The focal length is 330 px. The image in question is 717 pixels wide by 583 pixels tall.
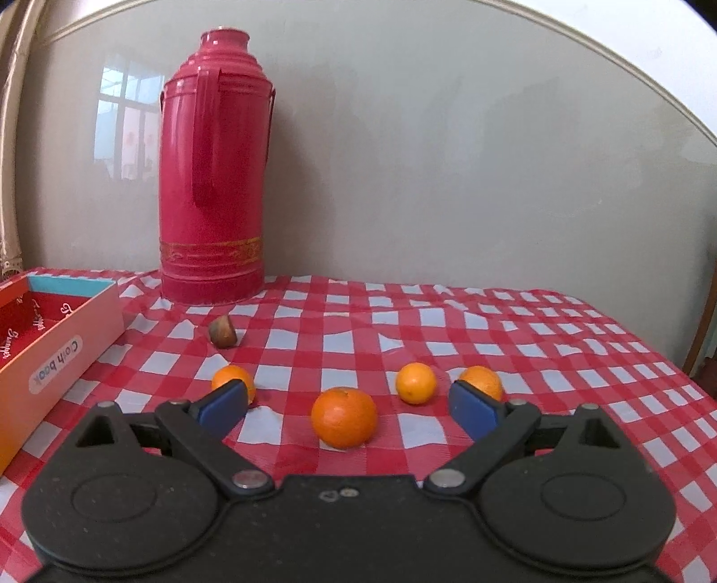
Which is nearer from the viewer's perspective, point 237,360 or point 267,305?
point 237,360

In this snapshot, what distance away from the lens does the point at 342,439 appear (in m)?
0.193

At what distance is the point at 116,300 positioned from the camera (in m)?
0.282

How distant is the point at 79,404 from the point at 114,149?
1.581ft

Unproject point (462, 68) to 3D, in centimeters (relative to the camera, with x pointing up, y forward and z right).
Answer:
(38.6, 42.4, 18.4)

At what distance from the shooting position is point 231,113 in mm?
316

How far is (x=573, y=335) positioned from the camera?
1.264ft

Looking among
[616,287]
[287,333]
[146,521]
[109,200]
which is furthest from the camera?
[616,287]

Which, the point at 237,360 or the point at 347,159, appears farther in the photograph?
the point at 347,159

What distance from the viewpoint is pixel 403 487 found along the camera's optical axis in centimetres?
5.5

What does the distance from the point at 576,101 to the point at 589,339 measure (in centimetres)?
44.8

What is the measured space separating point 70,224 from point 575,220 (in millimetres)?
993

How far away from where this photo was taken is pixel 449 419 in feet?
0.770

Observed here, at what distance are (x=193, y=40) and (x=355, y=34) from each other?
0.899ft

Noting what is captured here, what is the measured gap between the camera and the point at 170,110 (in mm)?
310

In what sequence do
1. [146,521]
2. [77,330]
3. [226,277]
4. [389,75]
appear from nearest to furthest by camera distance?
[146,521] → [77,330] → [226,277] → [389,75]

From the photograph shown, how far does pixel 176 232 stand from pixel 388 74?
389 mm

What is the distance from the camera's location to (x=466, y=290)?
52.2 cm

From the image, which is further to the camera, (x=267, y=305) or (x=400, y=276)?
(x=400, y=276)

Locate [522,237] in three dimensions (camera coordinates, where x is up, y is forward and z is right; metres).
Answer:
(0.119, 0.530, 0.306)

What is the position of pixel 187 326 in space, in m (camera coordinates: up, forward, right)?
(-0.024, 0.334, -0.177)

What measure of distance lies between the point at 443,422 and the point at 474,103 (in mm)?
487

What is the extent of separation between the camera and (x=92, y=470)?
0.153ft
